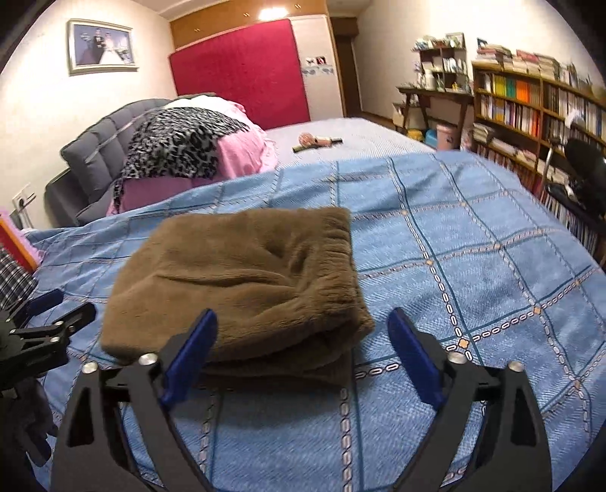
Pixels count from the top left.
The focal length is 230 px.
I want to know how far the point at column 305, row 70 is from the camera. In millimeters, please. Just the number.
2856
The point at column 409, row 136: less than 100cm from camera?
No
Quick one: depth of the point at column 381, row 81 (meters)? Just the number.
3.463
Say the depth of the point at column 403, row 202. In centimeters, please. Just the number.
39.7
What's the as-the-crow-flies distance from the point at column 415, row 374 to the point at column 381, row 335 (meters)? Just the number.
0.158
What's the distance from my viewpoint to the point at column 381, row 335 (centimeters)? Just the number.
22.4
